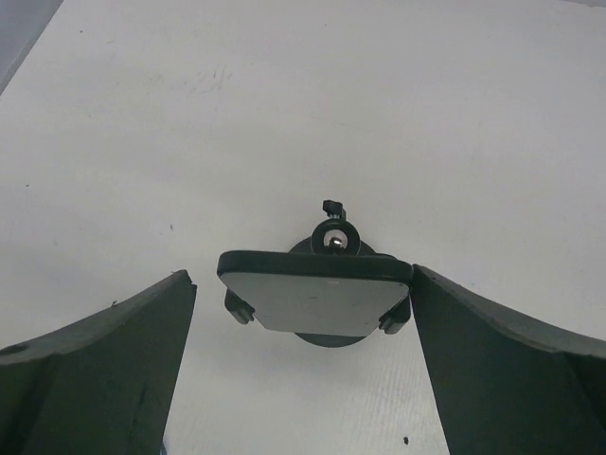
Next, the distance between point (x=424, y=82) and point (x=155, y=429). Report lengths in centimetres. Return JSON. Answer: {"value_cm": 45.1}
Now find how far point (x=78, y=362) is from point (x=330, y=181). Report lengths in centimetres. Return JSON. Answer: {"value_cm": 35.1}
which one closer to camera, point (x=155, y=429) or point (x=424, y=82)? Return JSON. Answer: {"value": "point (x=155, y=429)"}
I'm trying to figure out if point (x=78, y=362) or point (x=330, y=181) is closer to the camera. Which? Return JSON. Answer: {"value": "point (x=78, y=362)"}
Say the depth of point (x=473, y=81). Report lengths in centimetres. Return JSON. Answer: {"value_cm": 43.9}
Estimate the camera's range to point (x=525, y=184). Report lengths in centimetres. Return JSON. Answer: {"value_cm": 39.4}
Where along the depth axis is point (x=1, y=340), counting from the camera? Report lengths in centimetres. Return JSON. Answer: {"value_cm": 36.9}
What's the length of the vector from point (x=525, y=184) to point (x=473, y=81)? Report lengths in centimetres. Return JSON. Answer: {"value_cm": 14.1}
